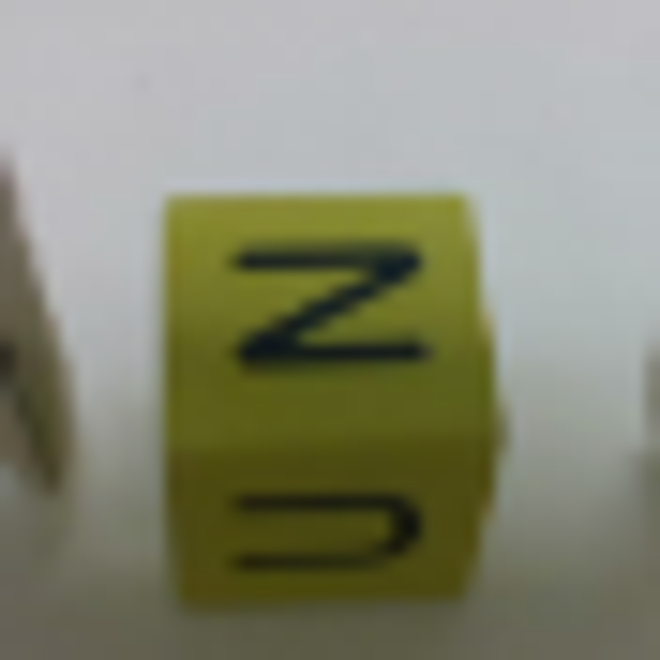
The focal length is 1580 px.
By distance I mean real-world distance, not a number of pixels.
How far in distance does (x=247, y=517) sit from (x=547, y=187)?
0.08 meters

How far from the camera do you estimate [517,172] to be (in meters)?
0.23

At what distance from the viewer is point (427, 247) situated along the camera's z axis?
0.17 meters

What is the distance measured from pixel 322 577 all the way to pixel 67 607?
0.03m

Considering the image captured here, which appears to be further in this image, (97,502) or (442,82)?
(442,82)

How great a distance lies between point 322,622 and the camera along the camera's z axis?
0.598ft

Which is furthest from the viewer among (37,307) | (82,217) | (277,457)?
(82,217)

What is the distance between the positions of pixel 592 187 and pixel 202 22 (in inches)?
2.55

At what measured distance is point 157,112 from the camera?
0.758ft

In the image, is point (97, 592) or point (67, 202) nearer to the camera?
point (97, 592)

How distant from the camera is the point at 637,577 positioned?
0.19 m

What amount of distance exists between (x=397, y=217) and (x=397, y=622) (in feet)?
0.15

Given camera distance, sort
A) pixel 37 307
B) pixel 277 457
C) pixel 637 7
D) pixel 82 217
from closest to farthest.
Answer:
1. pixel 277 457
2. pixel 37 307
3. pixel 82 217
4. pixel 637 7

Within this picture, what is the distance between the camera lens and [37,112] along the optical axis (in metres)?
0.23

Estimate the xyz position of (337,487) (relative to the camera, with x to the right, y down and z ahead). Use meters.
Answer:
(0.001, 0.016, 0.164)

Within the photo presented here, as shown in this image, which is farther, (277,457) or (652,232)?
(652,232)

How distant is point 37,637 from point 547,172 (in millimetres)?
98

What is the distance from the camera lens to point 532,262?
0.22 meters

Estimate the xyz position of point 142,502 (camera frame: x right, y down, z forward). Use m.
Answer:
(-0.023, 0.021, 0.192)

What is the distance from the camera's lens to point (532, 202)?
22.3 cm

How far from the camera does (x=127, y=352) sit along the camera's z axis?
0.21 meters

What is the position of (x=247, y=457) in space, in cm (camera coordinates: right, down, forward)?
(-0.8, 1.3, 15.9)

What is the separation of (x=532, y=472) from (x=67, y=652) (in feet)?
0.20
